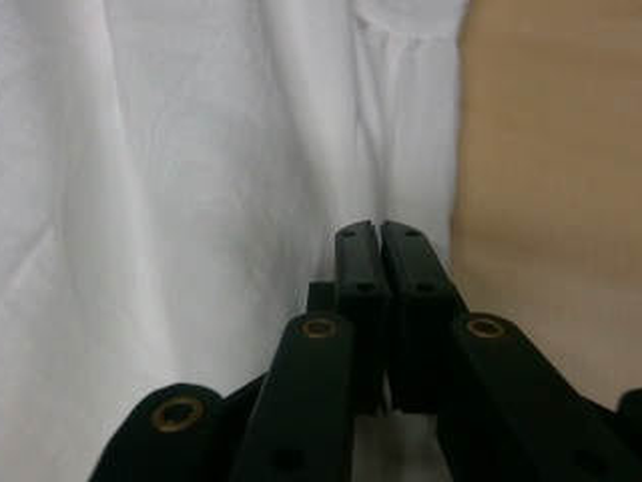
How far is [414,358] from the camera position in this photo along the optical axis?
78 millimetres

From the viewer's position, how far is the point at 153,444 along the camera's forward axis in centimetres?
5.4

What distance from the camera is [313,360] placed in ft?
0.21

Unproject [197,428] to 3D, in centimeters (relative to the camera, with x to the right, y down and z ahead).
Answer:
(-1.6, 2.4, 5.7)

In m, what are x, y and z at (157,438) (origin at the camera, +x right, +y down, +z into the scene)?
(-0.021, 0.025, 0.055)

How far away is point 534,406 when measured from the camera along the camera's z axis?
0.06 m

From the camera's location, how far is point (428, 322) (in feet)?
0.25

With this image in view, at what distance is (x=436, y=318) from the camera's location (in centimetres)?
7.7

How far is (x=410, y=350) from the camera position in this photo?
3.07 inches

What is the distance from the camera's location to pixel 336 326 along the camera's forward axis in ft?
0.24

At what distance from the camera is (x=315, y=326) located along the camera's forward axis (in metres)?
0.07
